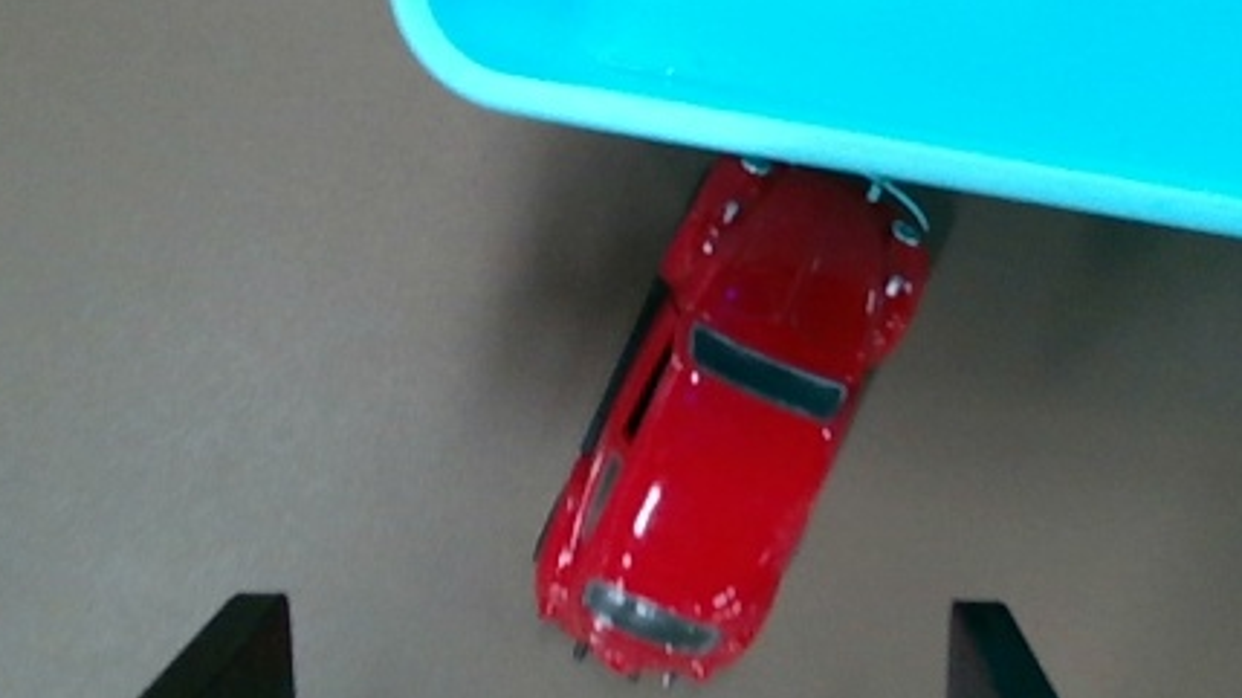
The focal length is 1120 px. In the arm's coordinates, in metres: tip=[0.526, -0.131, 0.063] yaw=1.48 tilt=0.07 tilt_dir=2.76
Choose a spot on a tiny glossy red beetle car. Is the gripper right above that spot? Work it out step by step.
Tiny glossy red beetle car: pixel (742, 450)
Spot straight below the gripper: (639, 536)
Gap right in the image ≈ 0.019 m
Gap up in the image ≈ 0.015 m
Image right, in the arm's axes = (cos(yaw), sin(yaw)) = (cos(1.48), sin(1.48)) = (0.091, 0.996)
Image up, in the arm's axes = (-sin(yaw), cos(yaw)) = (-0.996, 0.091)
Move = gap right × image right + gap up × image up = 0.019 × (0.091, 0.996) + 0.015 × (-0.996, 0.091) = (-0.013, 0.020) m
Goal = tip + move = (0.526, -0.131) + (-0.013, 0.020) = (0.513, -0.111) m
Distance to move = √((-0.013)² + 0.020²) = 0.024 m
Lined up (within 0.02 m)? 0.024 ≥ 0.02, so no
